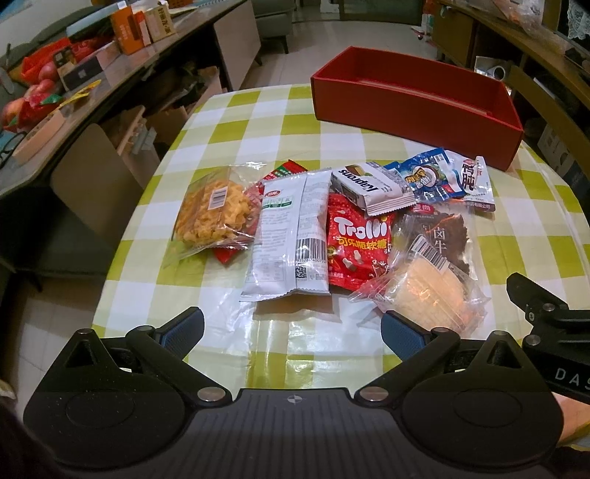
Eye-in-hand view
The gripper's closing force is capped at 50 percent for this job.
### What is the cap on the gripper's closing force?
The closing force is capped at 50 percent.

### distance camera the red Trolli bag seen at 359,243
Approximately 239mm.

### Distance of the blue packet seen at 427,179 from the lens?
Approximately 263mm.

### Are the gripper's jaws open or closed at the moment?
The gripper is open.

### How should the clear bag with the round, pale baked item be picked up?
Grip it gently by the loose plastic edge so the food inside isn't crushed.

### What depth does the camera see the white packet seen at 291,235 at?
Approximately 225mm.

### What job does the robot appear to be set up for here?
Packing snacks into a box

